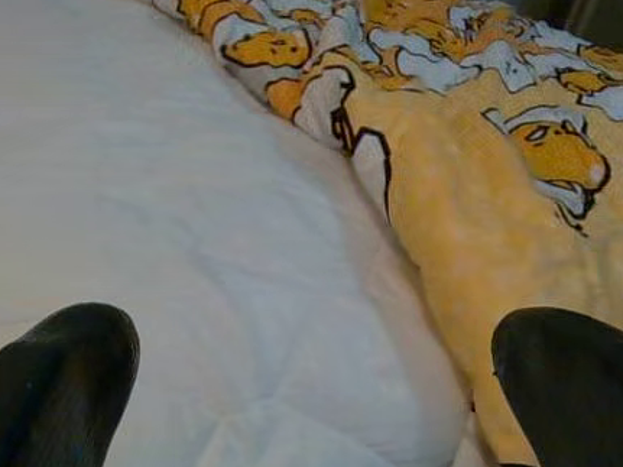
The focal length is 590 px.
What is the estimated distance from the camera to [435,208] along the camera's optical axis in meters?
0.412

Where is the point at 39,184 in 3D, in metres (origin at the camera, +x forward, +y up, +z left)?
(0.459, 0.039, 0.216)

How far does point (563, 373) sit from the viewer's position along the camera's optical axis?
86 mm

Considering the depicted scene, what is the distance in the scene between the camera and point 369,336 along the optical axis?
0.375 metres

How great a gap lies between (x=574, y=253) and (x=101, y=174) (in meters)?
0.363

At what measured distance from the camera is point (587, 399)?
0.262 ft

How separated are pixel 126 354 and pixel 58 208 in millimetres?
380

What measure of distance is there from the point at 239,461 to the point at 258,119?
396mm

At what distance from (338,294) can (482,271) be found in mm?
94

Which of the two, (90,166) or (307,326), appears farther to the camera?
(90,166)

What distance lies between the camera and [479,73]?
2.410 feet

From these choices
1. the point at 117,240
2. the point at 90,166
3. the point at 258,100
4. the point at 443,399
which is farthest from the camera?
the point at 258,100

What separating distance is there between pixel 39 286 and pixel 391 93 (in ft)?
1.138

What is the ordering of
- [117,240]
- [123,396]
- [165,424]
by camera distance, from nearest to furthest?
[123,396]
[165,424]
[117,240]

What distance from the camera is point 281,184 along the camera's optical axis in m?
0.513

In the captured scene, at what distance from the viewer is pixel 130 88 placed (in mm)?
635

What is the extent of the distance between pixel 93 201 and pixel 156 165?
0.250 ft

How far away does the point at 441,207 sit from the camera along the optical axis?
1.348ft

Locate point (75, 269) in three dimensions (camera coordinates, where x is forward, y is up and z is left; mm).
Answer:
(382, -24, 156)

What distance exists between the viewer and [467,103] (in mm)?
660

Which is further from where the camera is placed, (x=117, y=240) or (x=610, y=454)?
(x=117, y=240)

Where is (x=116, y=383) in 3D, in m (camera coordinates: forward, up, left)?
(0.090, -0.024, 0.031)
